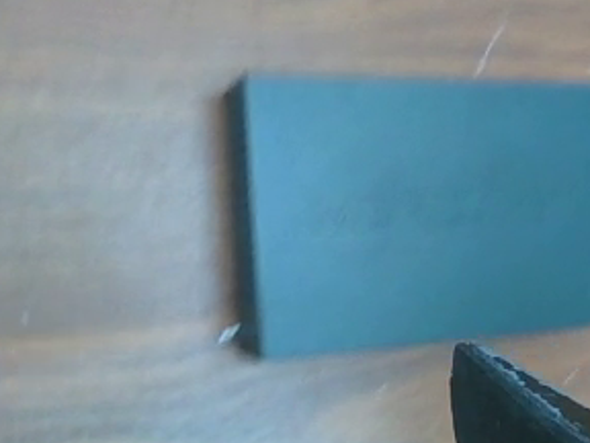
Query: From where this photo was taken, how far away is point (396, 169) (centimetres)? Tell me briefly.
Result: Relative to the camera, point (396, 169) sits at a depth of 29.5 cm.
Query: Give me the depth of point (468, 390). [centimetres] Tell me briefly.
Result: The distance from the camera to point (468, 390) is 13.7 cm.
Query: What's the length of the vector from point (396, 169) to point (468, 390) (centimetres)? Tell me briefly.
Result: The estimated distance from point (468, 390) to point (396, 169) is 16.6 cm.
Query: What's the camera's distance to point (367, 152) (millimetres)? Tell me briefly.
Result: Looking through the camera, point (367, 152) is about 292 mm away.
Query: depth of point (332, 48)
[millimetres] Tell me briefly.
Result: Looking through the camera, point (332, 48) is about 318 mm away.
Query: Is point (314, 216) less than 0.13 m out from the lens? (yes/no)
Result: no
